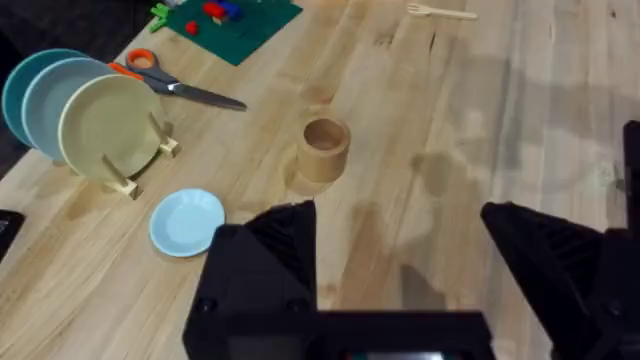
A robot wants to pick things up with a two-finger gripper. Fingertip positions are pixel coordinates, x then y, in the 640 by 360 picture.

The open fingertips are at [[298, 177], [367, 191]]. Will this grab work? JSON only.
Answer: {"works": false, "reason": "slips"}

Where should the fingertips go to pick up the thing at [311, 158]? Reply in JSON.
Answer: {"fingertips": [[287, 147], [356, 153]]}

